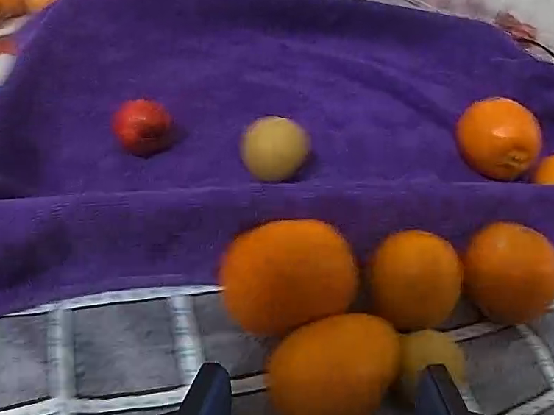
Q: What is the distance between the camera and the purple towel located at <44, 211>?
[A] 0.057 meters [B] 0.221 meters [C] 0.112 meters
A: [C] 0.112 meters
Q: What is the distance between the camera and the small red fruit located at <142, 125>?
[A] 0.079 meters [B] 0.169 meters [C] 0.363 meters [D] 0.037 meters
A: [B] 0.169 meters
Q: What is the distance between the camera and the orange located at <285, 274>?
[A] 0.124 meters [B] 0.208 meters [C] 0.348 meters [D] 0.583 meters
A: [A] 0.124 meters
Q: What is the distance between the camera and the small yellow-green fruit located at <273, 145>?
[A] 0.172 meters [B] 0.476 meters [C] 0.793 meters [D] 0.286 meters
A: [A] 0.172 meters
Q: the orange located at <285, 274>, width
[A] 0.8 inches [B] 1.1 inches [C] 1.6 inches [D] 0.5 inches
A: [C] 1.6 inches
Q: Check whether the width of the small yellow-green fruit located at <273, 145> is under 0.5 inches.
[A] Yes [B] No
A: [B] No
